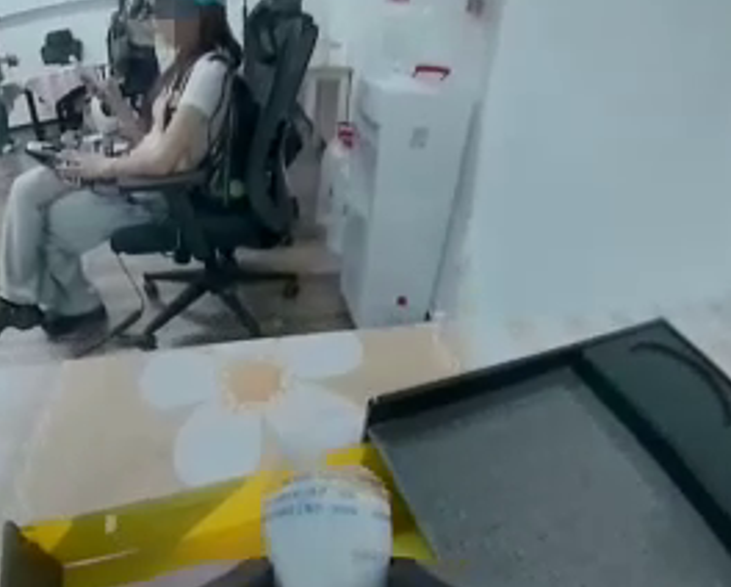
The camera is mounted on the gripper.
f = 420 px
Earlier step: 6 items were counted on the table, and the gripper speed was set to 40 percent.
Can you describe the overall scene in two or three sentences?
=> The view looks across a table with a flower-patterned cover, on which there are a shallow dark tray-like container and a yellow-sided container. Beyond the table, a person sits in an office chair near a water dispenser. The room looks like an office, with more furniture in the background.
How far away from the viewer does the point at (549,366) sit? Tell me briefly.
=> About 24.1 cm.
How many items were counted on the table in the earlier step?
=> In the earlier step, 6 items were counted on the table.
Depth estimate for the point at (211,491), please. Tell me briefly.
=> Around 18.6 cm.
what is distance of the point at (483,311) to the camera
Tell me briefly.
=> 122.6 cm or so.
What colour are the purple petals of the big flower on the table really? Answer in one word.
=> White
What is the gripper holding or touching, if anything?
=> A pale object with blue printing
How much distance separates the camera from the yellow box at (106,552)? Tell me briefly.
=> About 17.2 cm.
